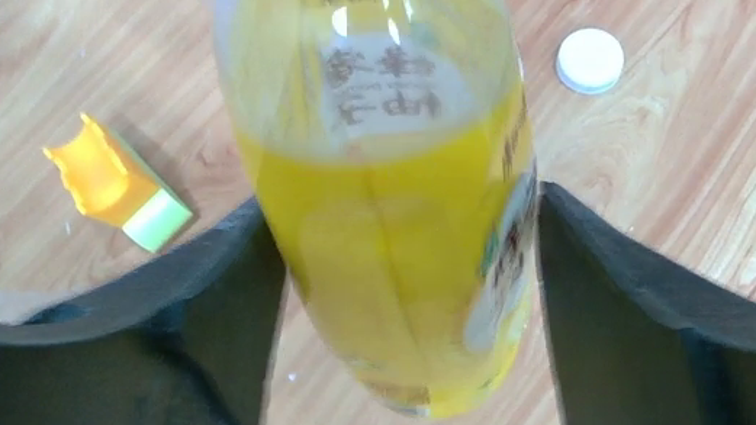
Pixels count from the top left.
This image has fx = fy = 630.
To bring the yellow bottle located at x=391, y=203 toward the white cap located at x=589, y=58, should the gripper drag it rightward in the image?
Yes

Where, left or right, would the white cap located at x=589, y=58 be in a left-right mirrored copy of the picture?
Left

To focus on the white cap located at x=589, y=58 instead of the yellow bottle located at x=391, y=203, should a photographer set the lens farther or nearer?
Farther

